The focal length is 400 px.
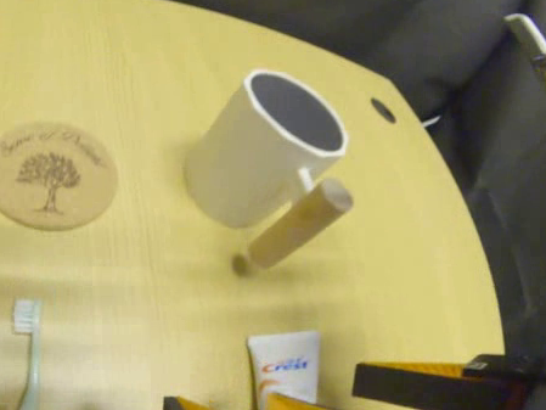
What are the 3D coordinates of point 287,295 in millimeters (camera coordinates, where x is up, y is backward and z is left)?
(-76, -296, -14)

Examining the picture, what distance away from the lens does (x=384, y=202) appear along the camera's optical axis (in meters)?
0.47

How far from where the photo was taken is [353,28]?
2.457 ft

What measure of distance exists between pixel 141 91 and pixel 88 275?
0.666ft

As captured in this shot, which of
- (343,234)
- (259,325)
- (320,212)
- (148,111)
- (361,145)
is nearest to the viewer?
(320,212)

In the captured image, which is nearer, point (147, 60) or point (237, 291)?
point (237, 291)

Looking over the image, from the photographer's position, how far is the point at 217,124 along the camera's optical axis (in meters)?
0.27

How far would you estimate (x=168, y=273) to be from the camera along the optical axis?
0.24 m

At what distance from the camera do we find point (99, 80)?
30.5 cm

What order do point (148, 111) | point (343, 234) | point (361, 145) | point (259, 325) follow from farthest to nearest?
point (361, 145), point (343, 234), point (148, 111), point (259, 325)

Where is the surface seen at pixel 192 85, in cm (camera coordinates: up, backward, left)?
(13.5, -37.2, 7.0)

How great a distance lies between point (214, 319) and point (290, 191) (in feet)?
0.35

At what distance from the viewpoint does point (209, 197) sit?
28.0 cm

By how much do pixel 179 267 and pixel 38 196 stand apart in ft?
0.35

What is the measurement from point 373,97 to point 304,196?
0.51m

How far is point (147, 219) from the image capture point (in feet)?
0.84

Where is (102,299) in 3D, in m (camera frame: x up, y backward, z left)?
(-0.064, -0.205, 0.097)

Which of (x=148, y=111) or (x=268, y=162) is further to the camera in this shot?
(x=148, y=111)

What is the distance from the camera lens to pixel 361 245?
39.2 centimetres

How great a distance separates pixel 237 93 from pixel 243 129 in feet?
0.11

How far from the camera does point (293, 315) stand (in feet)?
0.95

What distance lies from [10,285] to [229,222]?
16.5cm

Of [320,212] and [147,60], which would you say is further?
[147,60]
